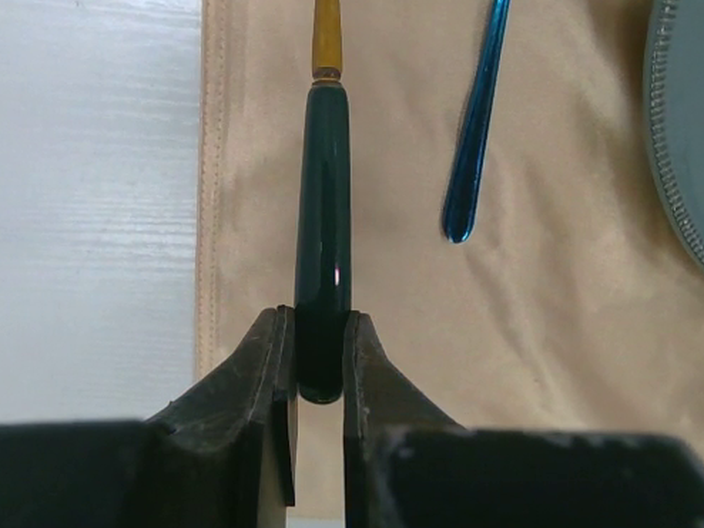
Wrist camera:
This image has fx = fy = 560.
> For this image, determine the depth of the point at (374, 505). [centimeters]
~3 cm
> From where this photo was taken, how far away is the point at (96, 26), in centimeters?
~17 cm
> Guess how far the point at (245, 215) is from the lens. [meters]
~0.19 m
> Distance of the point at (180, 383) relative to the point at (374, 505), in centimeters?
~20 cm
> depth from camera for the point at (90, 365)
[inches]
~8 in
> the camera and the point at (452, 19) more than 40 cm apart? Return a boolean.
false
